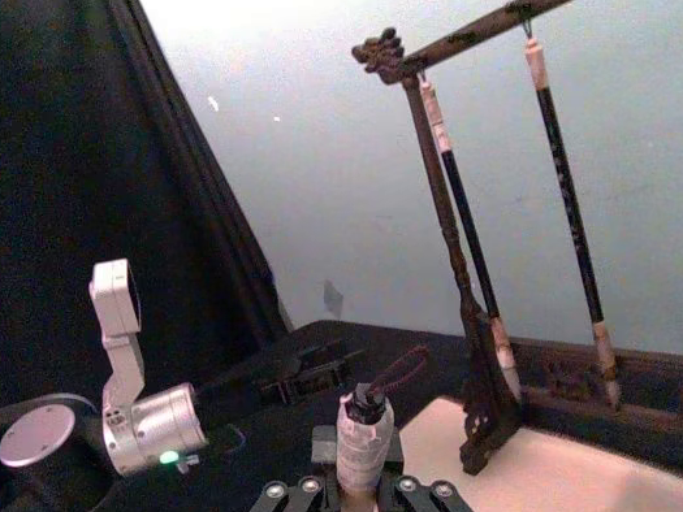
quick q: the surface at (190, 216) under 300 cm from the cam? Yes.
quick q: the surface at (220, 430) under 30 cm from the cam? No.
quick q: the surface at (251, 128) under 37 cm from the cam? No.
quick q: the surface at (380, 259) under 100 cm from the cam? Yes.
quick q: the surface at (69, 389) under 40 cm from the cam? No.
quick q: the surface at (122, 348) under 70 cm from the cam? Yes.
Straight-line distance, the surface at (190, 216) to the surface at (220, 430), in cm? 68.3 cm.
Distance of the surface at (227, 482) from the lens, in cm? 56.3 cm.
